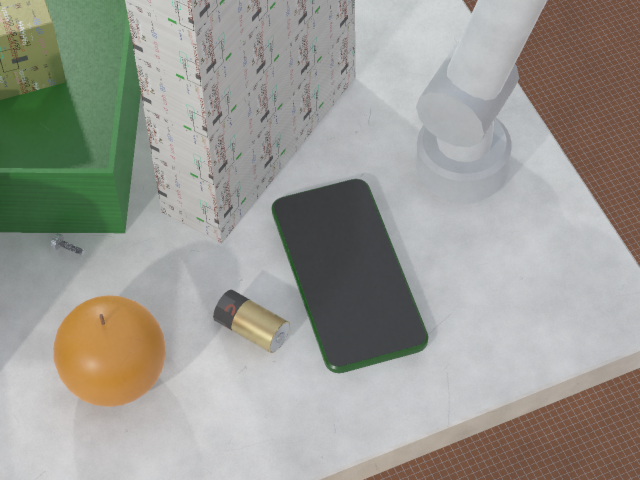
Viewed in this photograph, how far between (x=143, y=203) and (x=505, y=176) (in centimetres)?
27.7

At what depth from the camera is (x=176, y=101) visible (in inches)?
45.90

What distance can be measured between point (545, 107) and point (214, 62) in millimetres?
1257

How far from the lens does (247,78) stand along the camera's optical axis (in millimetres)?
1191

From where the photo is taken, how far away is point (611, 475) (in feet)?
6.58

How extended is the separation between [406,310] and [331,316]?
55mm

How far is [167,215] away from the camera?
129.9 centimetres

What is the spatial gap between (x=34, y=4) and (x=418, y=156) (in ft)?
1.06

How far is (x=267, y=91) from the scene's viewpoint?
1.23 meters

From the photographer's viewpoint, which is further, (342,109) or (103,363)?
(342,109)

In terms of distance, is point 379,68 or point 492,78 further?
point 379,68

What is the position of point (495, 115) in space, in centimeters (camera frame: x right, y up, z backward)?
(12.7, 9.0, -123.0)

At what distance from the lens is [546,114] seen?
7.623 ft

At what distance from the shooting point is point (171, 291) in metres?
1.26

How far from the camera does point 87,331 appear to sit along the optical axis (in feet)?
3.80

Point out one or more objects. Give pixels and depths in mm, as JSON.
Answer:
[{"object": "phone", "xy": [349, 276], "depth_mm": 1252}]

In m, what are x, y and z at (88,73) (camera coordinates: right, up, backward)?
(-0.187, 0.135, -1.379)

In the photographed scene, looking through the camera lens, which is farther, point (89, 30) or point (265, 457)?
point (89, 30)
